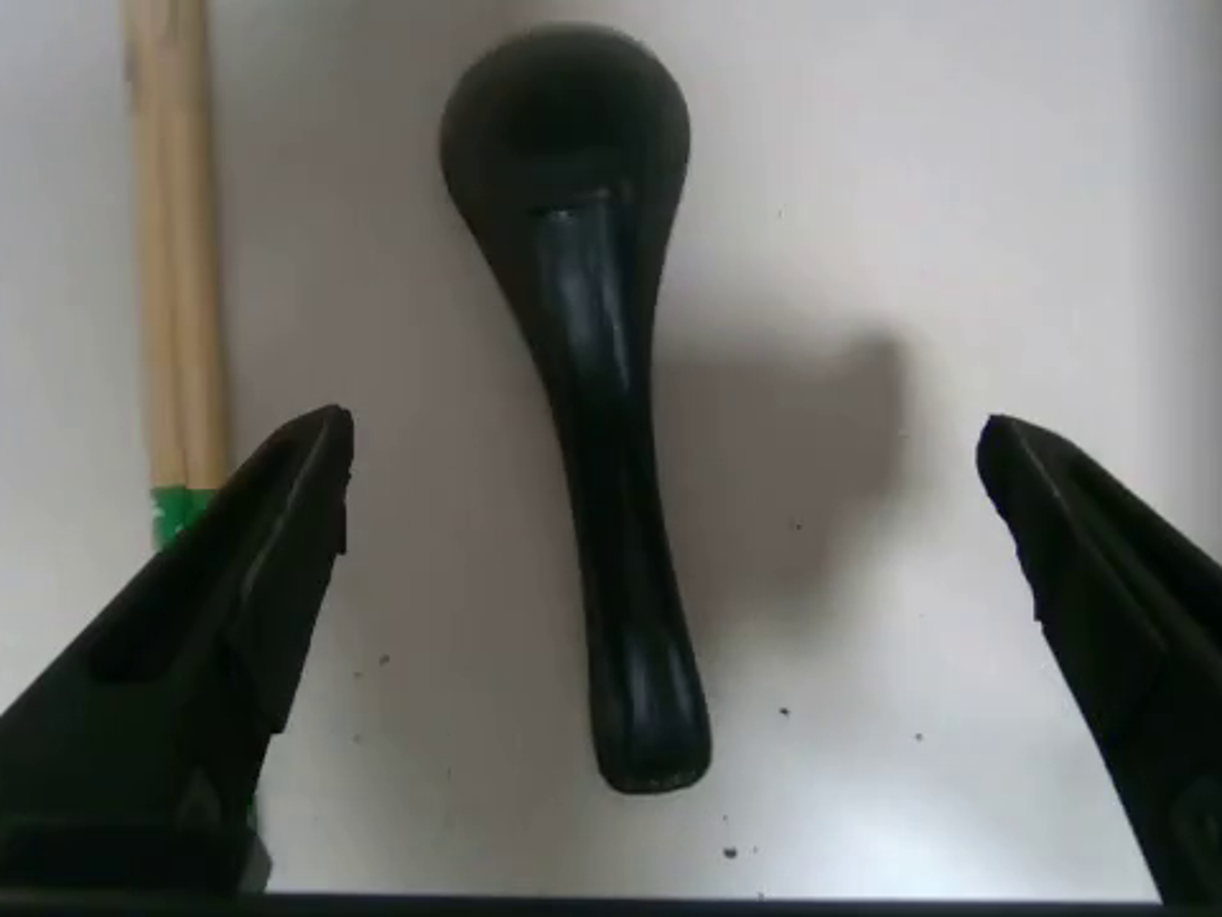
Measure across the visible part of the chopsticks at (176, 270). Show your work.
True size ≈ 1.5 cm
Edges: (138, 272), (217, 268)
Size in the image = √((217 − 138)² + (272 − 268)²) = 79 px
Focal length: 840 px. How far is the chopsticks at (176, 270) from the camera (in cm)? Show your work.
Distance from the camera = focal length × true size / size in the image = 840 × 1.5 / 79 = 15.9 cm
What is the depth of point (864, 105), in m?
0.17
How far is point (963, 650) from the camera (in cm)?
17.0
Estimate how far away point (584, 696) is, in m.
0.16
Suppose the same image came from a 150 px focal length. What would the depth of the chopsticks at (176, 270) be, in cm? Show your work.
Distance from the camera = focal length × true size / size in the image = 150 × 1.5 / 79 = 2.8 cm
